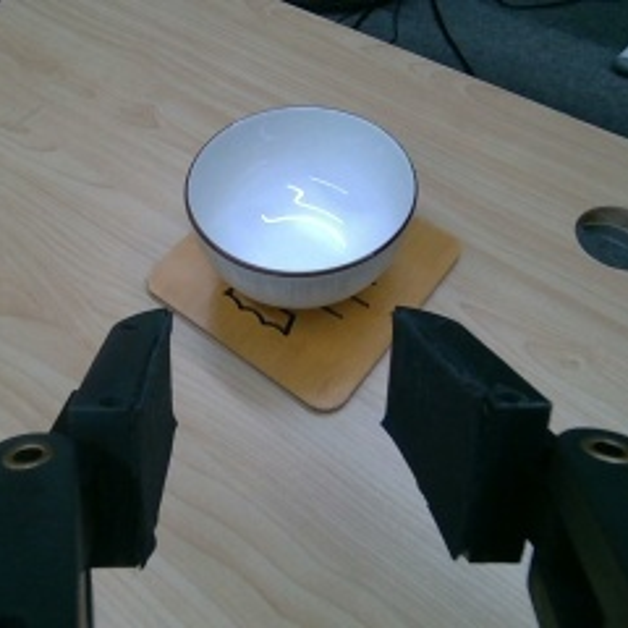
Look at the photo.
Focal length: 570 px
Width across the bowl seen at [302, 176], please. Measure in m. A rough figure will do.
0.11 m.
